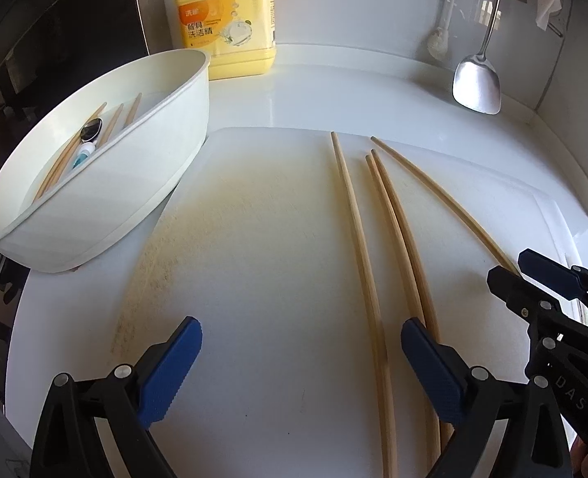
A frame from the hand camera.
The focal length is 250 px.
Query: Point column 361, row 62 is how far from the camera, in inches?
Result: about 13.0 in
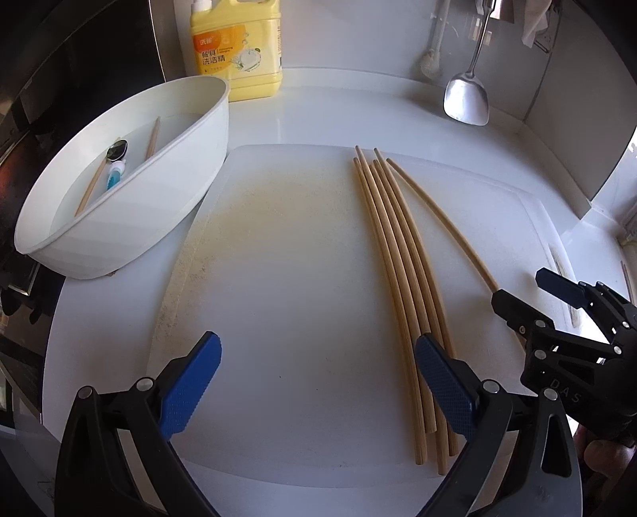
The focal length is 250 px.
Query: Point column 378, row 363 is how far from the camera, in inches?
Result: about 4.8 in
